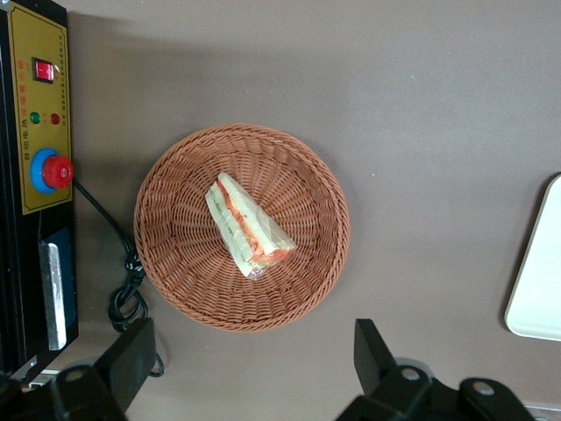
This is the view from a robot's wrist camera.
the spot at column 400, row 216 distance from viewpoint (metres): 0.506
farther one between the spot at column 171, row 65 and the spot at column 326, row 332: spot at column 326, row 332
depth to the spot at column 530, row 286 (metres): 0.525
